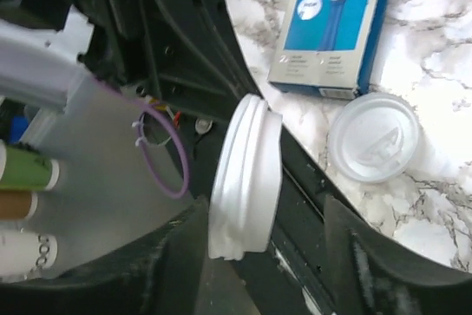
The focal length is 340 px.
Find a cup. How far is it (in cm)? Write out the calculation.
Location: (26, 170)
Edge pixels: (29, 152), (29, 190)
Apparent size = 190 − 152 = 38 px
Real size ≈ 7.2 cm
Depth = focal length × real size / apparent size = 340 × 7.2 / 38 = 64.4 cm
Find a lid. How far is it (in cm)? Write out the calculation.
Location: (375, 134)
Edge pixels: (351, 178), (398, 97)
Apparent size = √((398 − 351)² + (178 − 97)²) = 94 px
Real size ≈ 9.4 cm
Depth = focal length × real size / apparent size = 340 × 9.4 / 94 = 34.0 cm
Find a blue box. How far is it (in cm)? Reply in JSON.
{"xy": [324, 53], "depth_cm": 37.1}
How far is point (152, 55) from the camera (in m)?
0.208
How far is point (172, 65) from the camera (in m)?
0.218
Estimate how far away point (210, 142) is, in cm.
47.0
